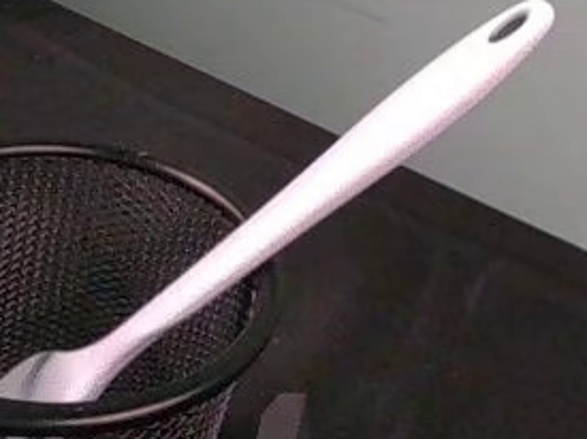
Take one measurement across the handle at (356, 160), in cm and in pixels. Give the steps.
Real size ≈ 13.4 cm
Edge pixels: (110, 357), (550, 6)
Size in the image = sqrt((550 - 110)^2 + (357 - 6)^2) = 563 px
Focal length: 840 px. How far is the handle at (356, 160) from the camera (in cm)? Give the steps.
Distance = focal length * real size / size in the image = 840 * 13.4 / 563 = 20.0 cm
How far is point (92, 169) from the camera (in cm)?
21.3
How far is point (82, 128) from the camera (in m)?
0.39
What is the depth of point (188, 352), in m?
0.21
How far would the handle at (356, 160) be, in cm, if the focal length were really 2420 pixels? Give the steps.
Distance = focal length * real size / size in the image = 2420 * 13.4 / 563 = 57.6 cm
